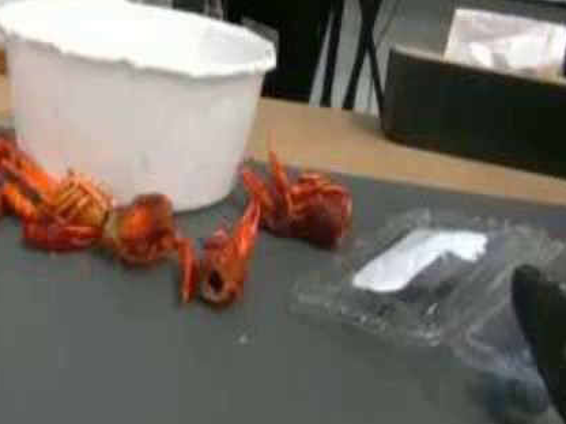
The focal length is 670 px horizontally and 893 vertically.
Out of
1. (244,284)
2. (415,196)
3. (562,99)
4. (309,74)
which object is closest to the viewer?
(244,284)

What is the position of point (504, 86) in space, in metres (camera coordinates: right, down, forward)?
(0.233, -0.099, 0.762)

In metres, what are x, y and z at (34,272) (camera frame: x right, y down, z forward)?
(-0.151, 0.028, 0.383)

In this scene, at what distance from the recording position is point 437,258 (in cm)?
43.2

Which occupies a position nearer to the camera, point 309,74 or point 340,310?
point 340,310

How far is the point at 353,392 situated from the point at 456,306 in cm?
8.8

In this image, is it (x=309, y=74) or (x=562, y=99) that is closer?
(x=562, y=99)

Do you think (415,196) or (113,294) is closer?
(113,294)

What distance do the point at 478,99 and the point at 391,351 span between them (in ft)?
1.403

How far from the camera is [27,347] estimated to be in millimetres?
320

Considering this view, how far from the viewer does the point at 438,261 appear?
17.03 inches

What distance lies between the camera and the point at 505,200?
671mm

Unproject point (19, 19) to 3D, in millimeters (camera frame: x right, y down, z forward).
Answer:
(-224, -123, 541)

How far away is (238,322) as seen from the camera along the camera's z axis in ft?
1.258

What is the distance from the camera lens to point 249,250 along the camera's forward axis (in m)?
0.428

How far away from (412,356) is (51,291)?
211mm

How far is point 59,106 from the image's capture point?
0.450 meters

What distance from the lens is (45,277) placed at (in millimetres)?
380

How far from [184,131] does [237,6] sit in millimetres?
2349

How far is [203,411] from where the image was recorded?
0.309 metres

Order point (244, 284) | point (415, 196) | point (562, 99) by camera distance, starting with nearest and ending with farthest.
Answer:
point (244, 284), point (415, 196), point (562, 99)

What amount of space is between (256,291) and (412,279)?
95mm

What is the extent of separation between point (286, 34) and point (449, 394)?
237.6 centimetres
